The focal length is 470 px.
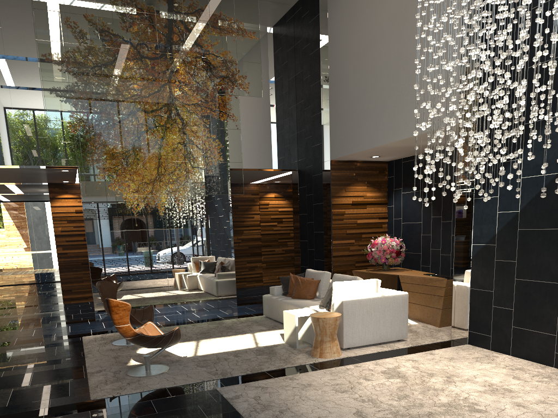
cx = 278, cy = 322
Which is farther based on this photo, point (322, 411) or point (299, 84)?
point (299, 84)

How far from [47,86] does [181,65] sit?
2147mm

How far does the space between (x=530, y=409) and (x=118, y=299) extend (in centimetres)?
729

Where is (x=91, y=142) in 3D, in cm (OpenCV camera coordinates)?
(-300, -287, 751)

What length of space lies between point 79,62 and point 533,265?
23.3ft

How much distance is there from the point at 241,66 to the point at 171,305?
4573 mm

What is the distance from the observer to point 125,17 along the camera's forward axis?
7.42 metres

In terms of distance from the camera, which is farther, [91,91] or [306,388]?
[91,91]

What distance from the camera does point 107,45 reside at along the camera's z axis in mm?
7383

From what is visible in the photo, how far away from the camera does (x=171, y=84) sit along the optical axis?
7.85 meters

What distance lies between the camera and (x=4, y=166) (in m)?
8.02

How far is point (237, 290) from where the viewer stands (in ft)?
40.8

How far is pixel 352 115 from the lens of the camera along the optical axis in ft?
26.1

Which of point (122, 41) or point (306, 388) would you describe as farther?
point (122, 41)

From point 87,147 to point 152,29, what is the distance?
2.21m

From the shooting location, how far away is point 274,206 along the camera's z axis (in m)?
13.0

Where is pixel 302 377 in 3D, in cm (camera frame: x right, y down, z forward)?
(25, 61, 505)

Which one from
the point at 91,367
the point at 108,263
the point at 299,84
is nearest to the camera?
the point at 91,367

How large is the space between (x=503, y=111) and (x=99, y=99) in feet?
19.4

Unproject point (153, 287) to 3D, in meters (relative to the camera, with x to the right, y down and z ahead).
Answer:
(-2.46, -0.68, 9.18)

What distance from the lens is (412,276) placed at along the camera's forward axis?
7.69 meters

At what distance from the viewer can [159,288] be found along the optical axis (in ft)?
30.3

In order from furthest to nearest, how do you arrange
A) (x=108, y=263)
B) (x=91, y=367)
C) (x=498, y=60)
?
(x=108, y=263)
(x=91, y=367)
(x=498, y=60)
